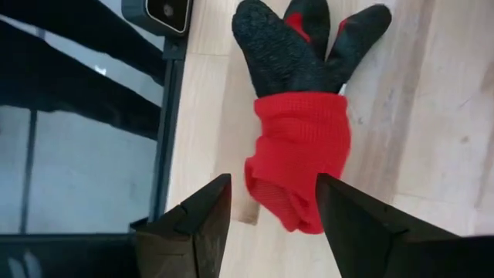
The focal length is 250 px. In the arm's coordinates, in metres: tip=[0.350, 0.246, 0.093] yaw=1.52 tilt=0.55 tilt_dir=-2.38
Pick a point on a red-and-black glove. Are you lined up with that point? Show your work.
Red-and-black glove: pixel (302, 145)
Where the gripper would land: (291, 175)
Offset right in the image: about 0.006 m
Offset up in the image: about 0.017 m
Image right, in the arm's axes = (cos(yaw), sin(yaw)) = (cos(1.52), sin(1.52)) = (0.051, 0.999)
Image up, in the arm's axes = (-sin(yaw), cos(yaw)) = (-0.999, 0.051)
Move = offset right * image right + offset up * image up = 0.006 * (0.051, 0.999) + 0.017 * (-0.999, 0.051) = (-0.017, 0.007) m
New position = tip + move = (0.350, 0.246) + (-0.017, 0.007) = (0.333, 0.253) m
Distance to move = sqrt((-0.017)^2 + 0.007^2) = 0.018 m
Lined up (within 0.02 m)? 0.018 < 0.02, so yes
